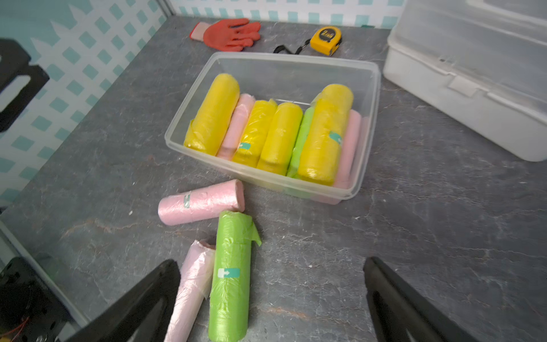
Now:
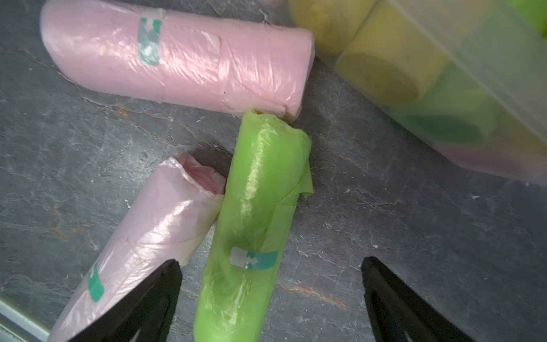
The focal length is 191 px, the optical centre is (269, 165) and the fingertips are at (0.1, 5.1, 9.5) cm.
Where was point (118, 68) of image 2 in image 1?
[178, 213]
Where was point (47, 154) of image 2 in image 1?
[149, 262]
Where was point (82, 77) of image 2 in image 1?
[167, 220]
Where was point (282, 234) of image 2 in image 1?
[240, 258]
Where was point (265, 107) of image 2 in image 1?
[225, 208]
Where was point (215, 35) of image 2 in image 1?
[205, 192]
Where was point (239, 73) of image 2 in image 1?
[214, 201]
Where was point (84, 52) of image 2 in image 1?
[168, 211]
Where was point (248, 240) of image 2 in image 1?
[224, 263]
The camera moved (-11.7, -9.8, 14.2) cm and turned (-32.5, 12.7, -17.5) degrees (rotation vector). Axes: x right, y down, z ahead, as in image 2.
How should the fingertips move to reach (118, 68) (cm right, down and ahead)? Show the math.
Same point in image 1: (178, 213)
Lens distortion: small, but non-square pixels can throw off triangulation
Depth ≈ 10.2 cm
Right of the camera ≈ -8.0 cm
Down from the camera ≈ -4.8 cm
From the fingertips = (right, down, depth) - fingertips = (-8.0, -4.8, 10.2) - (0.1, 5.1, 9.5) = (-8.1, -9.9, 0.7) cm
Would the fingertips close on that exact spot? no
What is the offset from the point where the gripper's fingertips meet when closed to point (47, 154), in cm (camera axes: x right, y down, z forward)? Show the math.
Same point in image 1: (149, 262)
Lens distortion: small, but non-square pixels can throw off triangulation
Depth ≈ 14.4 cm
Right of the camera = (x - centre x) × depth / focal length = (47 - 269) × 14.4 / 191 = -16.7 cm
Down from the camera = (y - centre y) × depth / focal length = (154 - 165) × 14.4 / 191 = -0.8 cm
From the fingertips = (right, down, depth) - fingertips = (-16.7, -0.8, 14.4) - (0.1, 5.1, 9.5) = (-16.8, -5.9, 4.9) cm
Would the fingertips close on that exact spot? no
